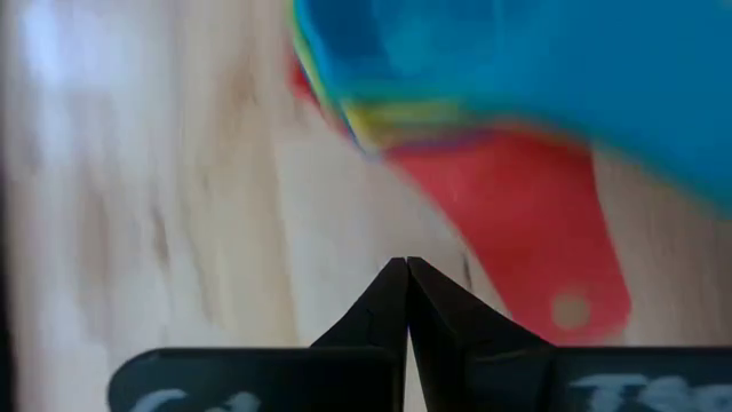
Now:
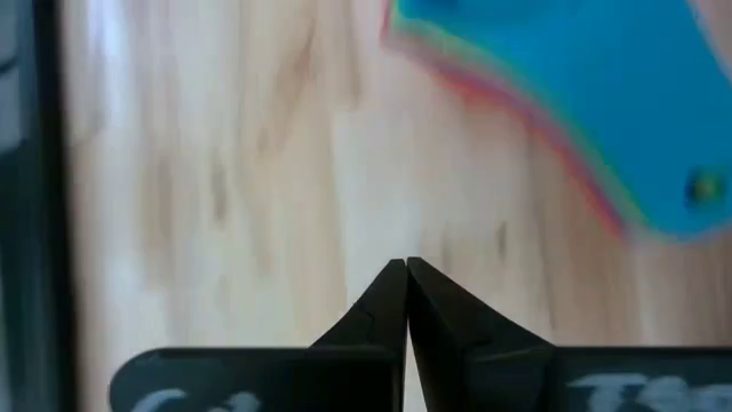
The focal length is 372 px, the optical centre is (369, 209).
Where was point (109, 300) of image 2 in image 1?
[44, 353]
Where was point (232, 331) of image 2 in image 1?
hidden
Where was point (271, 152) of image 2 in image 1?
[212, 186]
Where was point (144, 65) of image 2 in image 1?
[81, 93]
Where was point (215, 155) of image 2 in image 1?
[154, 189]
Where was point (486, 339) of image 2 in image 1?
on the gripper
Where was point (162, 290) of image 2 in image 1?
[101, 340]
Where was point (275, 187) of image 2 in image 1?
[217, 224]
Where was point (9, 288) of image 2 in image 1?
out of view
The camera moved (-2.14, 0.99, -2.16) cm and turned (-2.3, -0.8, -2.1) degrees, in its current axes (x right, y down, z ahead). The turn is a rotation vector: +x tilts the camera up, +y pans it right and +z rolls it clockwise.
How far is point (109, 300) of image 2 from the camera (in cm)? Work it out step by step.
Match in image 1: (44, 353)
Lens distortion: small
Corrected for the turn = (44, 353) rotated by (2.3, 0.8, 2.1) degrees = (53, 323)
Disparity in x = 53 - 109 = -56 px
Pixels from centre = 53 - 369 = -316 px
Depth = (focal length × move right - pixels from centre × move ahead) / disparity = (372 × (-2.14) - (-316) × (-2.16)) / (-56) = (-796.08 - 682.56) / (-56) = -1478.64 / (-56) = 26.4 cm
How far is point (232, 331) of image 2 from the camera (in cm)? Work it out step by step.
Match in image 1: hidden, so can't triangulate
Estimated depth ≈ 22.3 cm
